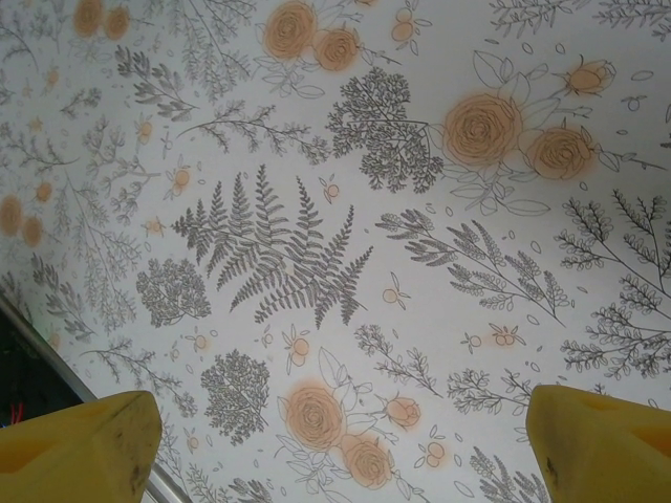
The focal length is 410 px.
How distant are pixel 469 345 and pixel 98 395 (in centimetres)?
29.8

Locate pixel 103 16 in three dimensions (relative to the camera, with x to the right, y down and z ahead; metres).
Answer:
(-0.204, -0.204, 0.351)

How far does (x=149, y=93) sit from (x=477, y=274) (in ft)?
0.932

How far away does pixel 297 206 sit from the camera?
0.264 m

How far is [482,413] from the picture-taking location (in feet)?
0.700

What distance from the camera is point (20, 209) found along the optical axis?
387 mm

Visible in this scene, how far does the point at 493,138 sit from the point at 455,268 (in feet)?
0.237

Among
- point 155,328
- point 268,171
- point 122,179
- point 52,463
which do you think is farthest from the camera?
point 122,179

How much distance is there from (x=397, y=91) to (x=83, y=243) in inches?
11.37

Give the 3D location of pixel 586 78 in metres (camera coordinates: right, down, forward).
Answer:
(0.123, -0.086, 0.201)

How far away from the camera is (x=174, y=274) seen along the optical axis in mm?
304

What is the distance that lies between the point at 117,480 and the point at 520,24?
0.835ft

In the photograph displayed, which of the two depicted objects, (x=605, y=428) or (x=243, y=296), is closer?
(x=605, y=428)

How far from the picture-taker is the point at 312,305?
10.08 inches

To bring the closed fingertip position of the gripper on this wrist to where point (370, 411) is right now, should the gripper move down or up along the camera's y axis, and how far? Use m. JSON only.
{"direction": "down", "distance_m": 0.058}

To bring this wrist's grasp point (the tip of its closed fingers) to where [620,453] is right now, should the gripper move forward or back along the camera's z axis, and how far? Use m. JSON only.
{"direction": "back", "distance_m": 0.028}

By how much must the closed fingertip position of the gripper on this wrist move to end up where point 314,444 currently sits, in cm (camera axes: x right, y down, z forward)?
(-1.6, 8.4, 15.8)

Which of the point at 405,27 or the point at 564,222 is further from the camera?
the point at 405,27

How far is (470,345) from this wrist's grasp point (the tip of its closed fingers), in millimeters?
143

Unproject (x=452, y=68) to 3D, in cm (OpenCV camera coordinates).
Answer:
(6.4, -10.2, 22.8)

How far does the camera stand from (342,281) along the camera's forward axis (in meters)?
0.249

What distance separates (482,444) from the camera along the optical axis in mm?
213

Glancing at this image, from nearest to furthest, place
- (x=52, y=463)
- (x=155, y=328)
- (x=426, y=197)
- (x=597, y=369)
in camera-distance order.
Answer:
1. (x=52, y=463)
2. (x=597, y=369)
3. (x=426, y=197)
4. (x=155, y=328)

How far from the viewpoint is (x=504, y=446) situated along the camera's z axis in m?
0.208

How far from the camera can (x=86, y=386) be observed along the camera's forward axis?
1.109ft

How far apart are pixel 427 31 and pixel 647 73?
0.369ft

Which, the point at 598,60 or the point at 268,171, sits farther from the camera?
the point at 268,171
